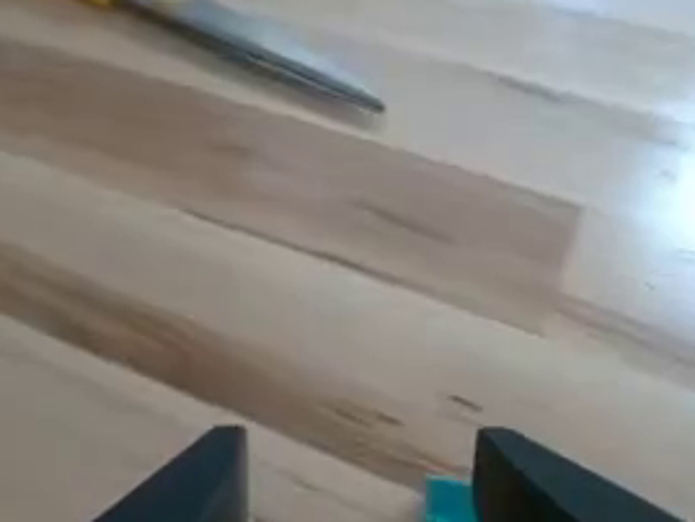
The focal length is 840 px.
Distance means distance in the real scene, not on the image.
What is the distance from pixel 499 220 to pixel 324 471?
0.254 ft

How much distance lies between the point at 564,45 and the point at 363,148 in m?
0.077

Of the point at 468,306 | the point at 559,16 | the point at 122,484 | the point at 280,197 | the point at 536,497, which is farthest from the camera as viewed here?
the point at 559,16

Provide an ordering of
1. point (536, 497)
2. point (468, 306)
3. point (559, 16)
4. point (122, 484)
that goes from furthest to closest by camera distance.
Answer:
point (559, 16), point (468, 306), point (122, 484), point (536, 497)

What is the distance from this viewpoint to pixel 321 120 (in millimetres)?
222

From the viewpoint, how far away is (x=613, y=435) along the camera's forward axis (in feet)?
0.513

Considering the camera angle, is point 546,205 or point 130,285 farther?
point 546,205

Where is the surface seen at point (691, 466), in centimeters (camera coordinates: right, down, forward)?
(6.1, 3.7, 15.2)

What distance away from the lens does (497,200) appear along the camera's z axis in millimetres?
202

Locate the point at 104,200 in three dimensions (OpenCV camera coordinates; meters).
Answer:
(-0.058, -0.014, 0.197)

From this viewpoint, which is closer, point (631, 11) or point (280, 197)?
point (280, 197)

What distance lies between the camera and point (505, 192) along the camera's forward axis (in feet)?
0.669

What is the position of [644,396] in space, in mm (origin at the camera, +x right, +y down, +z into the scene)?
(56, 26, 163)

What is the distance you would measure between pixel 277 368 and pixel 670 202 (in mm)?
104

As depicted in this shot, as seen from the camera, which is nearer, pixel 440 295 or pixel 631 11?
pixel 440 295

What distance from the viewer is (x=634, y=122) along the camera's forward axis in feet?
0.738

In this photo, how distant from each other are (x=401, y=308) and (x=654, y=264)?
0.058m

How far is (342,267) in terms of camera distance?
18.4 centimetres

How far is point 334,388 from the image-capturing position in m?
0.161

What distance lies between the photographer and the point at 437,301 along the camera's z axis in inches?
7.02

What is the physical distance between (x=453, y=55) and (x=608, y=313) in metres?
0.100

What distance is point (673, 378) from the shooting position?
0.546 feet
